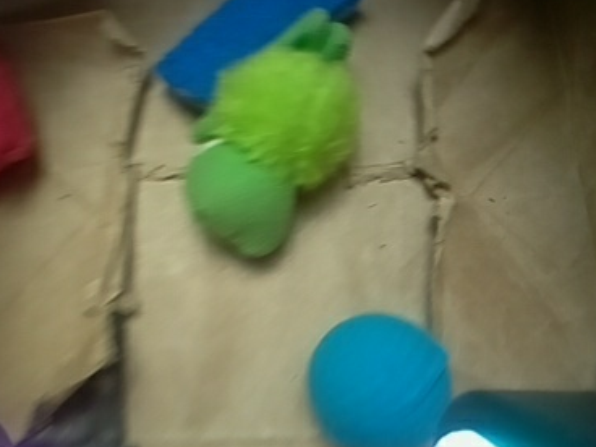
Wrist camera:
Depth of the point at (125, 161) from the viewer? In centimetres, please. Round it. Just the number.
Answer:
18
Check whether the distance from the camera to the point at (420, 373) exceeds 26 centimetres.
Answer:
No
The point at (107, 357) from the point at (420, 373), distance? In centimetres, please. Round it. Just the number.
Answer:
9
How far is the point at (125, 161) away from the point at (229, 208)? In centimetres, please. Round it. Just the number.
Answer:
5
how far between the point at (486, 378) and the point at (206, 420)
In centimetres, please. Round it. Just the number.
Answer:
9
